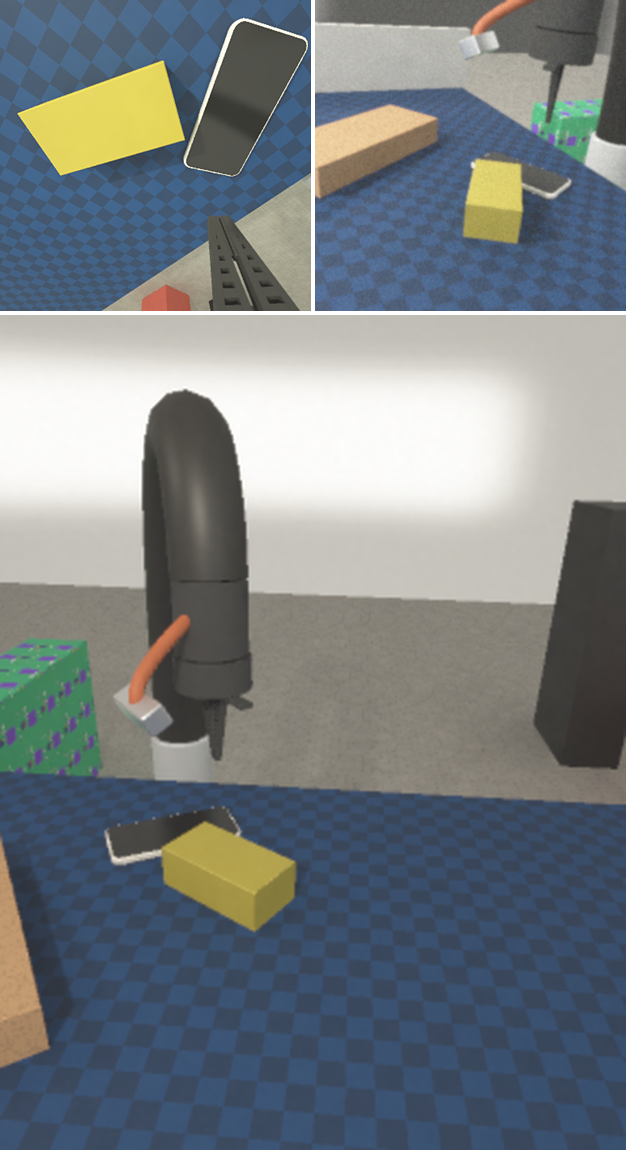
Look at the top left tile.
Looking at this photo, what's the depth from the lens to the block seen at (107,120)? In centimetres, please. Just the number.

14.6

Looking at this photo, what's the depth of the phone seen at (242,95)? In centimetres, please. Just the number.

17.0

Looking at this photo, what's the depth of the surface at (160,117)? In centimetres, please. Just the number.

14.4

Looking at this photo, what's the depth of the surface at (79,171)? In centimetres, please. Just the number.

22.5

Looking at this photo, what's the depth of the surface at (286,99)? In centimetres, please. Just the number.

17.9

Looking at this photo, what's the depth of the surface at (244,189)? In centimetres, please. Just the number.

23.5

